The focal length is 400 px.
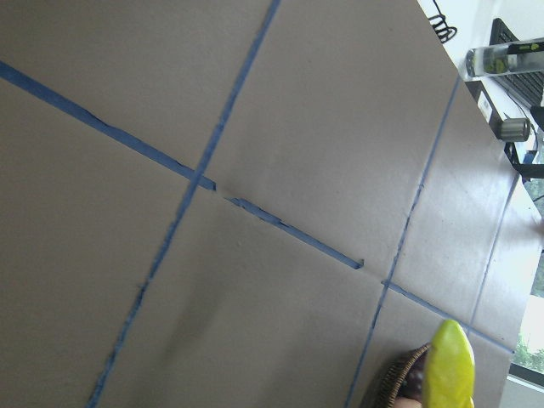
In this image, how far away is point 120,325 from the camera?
343 mm

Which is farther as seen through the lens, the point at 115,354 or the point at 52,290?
the point at 115,354

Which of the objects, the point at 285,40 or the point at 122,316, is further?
the point at 285,40

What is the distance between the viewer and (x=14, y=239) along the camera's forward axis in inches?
11.15

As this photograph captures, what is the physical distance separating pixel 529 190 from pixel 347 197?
0.81 m

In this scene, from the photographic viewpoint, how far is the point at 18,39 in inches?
10.64

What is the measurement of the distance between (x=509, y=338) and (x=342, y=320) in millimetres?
809

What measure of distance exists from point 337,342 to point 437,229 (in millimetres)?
304

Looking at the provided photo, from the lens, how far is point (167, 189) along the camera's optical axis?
14.06 inches

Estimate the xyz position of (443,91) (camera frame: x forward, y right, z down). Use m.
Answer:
(0.677, 0.292, -0.197)

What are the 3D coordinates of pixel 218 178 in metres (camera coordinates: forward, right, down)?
(0.393, -0.054, -0.027)

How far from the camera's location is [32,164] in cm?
28.5

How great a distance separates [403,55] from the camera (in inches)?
22.96

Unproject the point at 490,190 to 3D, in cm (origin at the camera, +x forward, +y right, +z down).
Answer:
(87.6, 48.4, -3.4)

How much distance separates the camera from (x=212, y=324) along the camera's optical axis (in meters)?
0.41

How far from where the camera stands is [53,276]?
0.30 metres

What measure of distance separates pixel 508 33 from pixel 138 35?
1.06 m

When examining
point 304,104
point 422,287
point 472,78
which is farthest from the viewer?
point 472,78

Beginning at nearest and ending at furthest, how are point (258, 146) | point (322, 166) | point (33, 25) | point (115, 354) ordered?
point (33, 25) → point (115, 354) → point (258, 146) → point (322, 166)

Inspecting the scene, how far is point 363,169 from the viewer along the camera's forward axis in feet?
1.81

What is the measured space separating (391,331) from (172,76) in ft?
1.74

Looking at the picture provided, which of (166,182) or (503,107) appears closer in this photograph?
(166,182)

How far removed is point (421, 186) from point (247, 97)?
386mm
